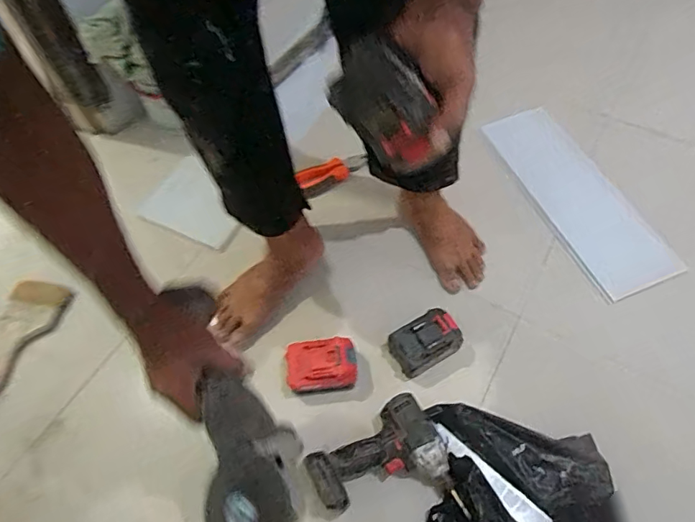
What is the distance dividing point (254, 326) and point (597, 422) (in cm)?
62.0

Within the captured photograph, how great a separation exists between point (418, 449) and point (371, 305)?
0.938 feet

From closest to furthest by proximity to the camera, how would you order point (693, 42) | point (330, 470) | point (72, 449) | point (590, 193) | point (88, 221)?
point (88, 221) < point (330, 470) < point (72, 449) < point (590, 193) < point (693, 42)

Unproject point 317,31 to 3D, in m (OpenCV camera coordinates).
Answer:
(-0.077, -0.595, 1.282)

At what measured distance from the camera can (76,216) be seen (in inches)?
18.25

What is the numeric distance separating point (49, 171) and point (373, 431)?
58.8 cm

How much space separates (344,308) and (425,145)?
503 mm

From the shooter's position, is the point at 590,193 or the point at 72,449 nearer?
the point at 72,449

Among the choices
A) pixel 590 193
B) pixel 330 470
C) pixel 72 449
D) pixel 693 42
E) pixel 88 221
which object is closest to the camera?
pixel 88 221

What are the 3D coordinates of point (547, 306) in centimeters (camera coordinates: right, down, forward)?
(38.4, 8.8, 93.6)

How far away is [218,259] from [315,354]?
0.348 meters

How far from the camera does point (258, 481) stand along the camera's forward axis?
0.420m

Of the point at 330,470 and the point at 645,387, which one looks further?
the point at 645,387

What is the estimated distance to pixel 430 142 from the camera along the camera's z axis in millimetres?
454

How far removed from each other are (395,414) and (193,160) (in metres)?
0.730

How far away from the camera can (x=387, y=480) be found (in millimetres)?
751

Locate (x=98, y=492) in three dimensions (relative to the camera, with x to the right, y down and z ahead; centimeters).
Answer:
(-38.9, 36.1, 77.8)

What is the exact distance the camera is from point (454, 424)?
779 millimetres

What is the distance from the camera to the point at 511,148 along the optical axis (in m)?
1.127

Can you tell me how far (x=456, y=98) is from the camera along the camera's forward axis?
44.5 cm

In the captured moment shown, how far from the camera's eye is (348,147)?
1.346 m

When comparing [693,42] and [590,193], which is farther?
[693,42]

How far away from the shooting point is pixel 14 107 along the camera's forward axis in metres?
0.434
